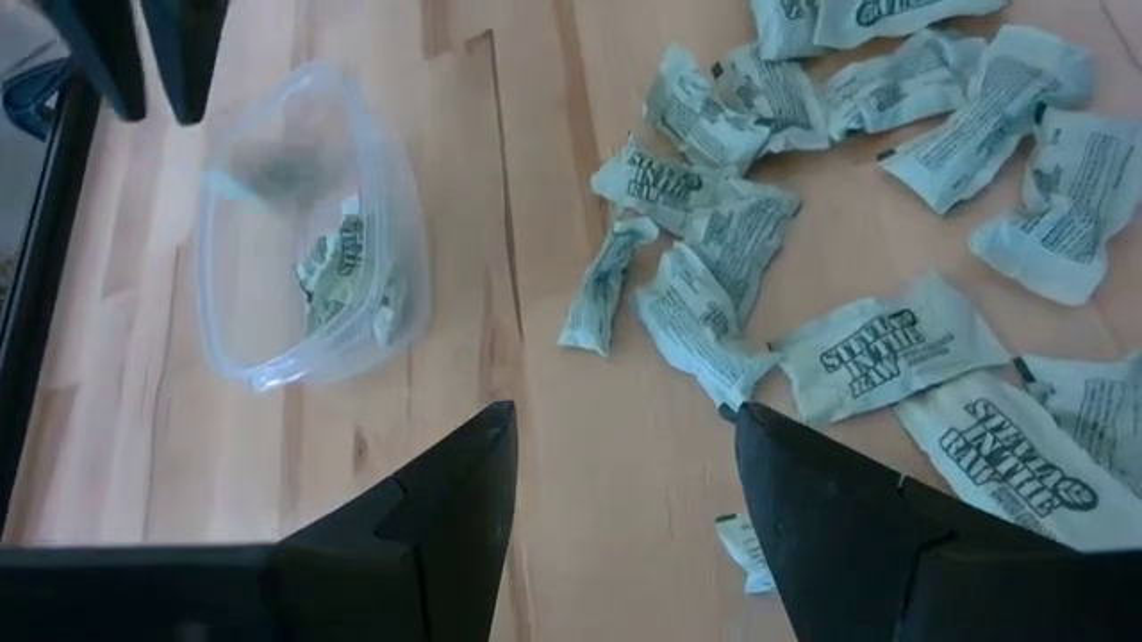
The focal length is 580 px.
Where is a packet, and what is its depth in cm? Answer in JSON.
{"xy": [885, 346], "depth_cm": 16.7}
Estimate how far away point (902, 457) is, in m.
0.162
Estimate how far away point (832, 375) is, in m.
0.172
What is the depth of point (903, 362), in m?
0.163
